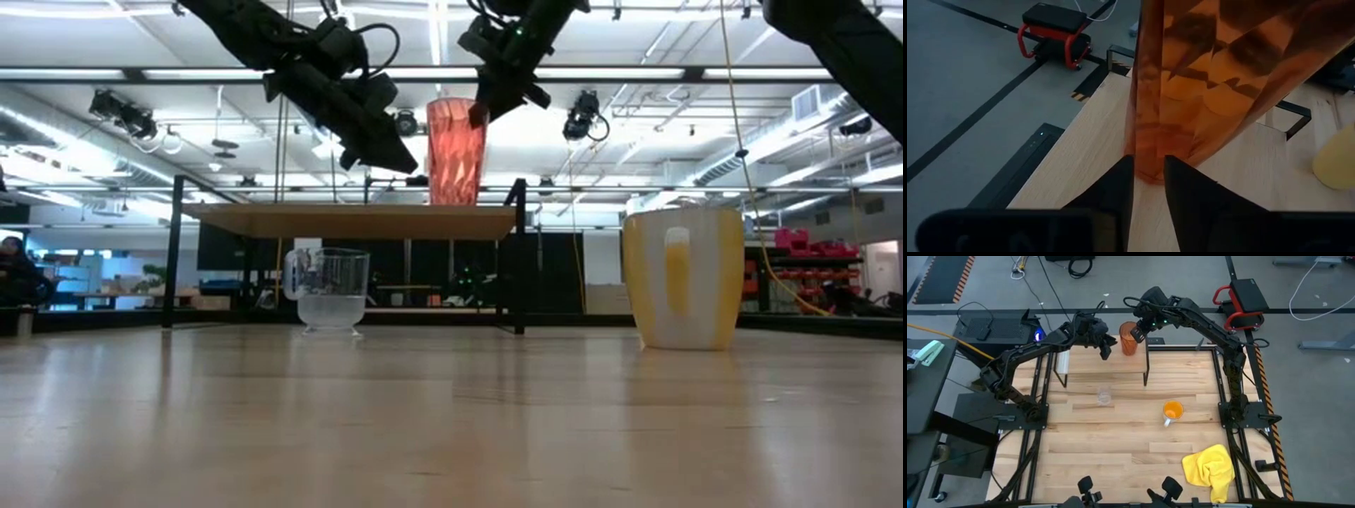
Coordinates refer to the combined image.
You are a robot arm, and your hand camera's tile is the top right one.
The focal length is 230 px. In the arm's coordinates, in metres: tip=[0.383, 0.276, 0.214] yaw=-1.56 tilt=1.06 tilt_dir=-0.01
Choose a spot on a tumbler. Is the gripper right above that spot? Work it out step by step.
Tumbler: pixel (1201, 78)
Going straight down, the gripper lands at: (1142, 218)
Gap right in the image ≈ 0.021 m
Gap up in the image ≈ 0.031 m
Image right, in the arm's axes = (cos(yaw), sin(yaw)) = (cos(-1.56), sin(-1.56)) = (0.011, -1.000)
Image up, in the arm's axes = (-sin(yaw), cos(yaw)) = (1.000, 0.011)
Move = gap right × image right + gap up × image up = 0.021 × (0.011, -1.000) + 0.031 × (1.000, 0.011) = (0.031, -0.021) m
New position = tip + move = (0.383, 0.276) + (0.031, -0.021) = (0.414, 0.255) m
Length of the move = √(0.031² + (-0.021)²) = 0.037 m
Lined up (within 0.02 m)? 0.037 ≥ 0.02, so no
